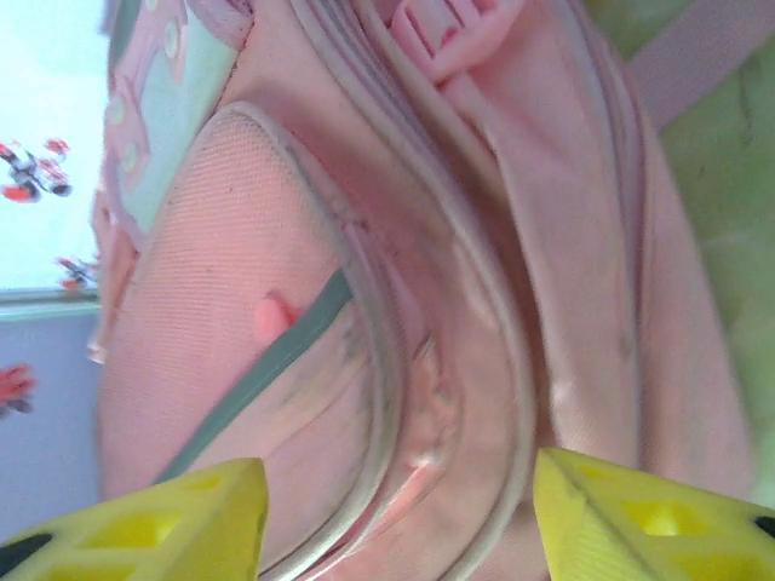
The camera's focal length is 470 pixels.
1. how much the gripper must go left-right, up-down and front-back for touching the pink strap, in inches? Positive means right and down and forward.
(+3.8, -3.2, +3.7)
